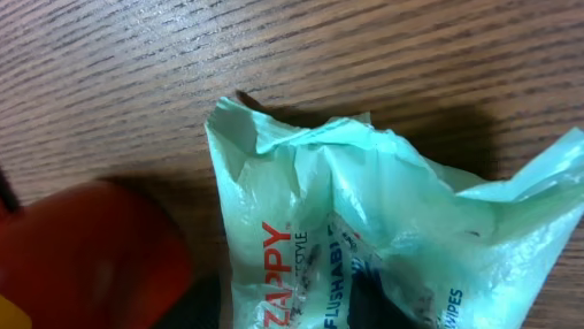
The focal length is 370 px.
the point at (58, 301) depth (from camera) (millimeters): 90
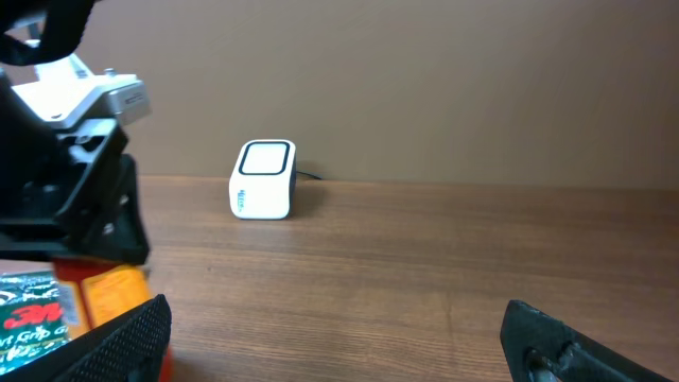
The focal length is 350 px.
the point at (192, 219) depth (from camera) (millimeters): 524
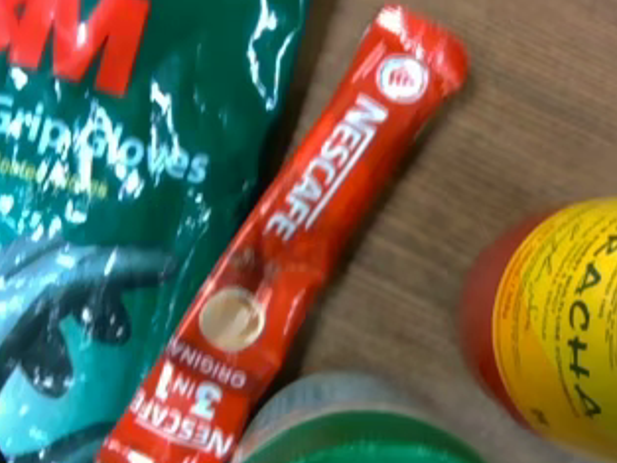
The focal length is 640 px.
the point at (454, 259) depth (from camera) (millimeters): 193
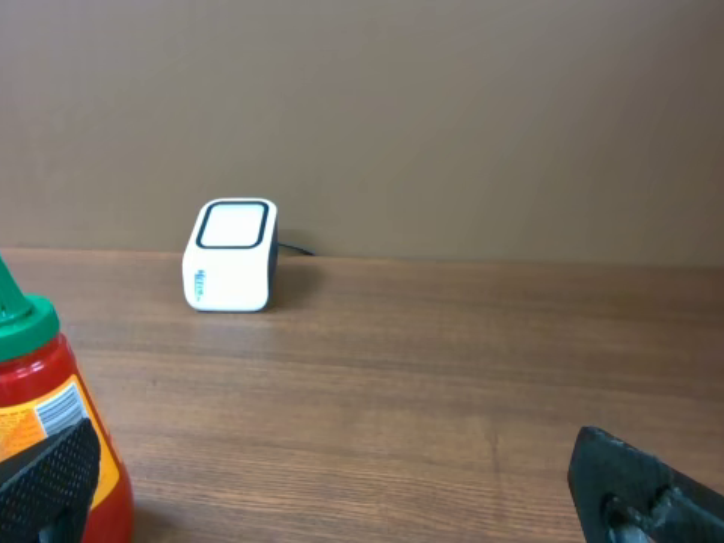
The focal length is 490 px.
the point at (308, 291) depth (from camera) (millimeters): 554
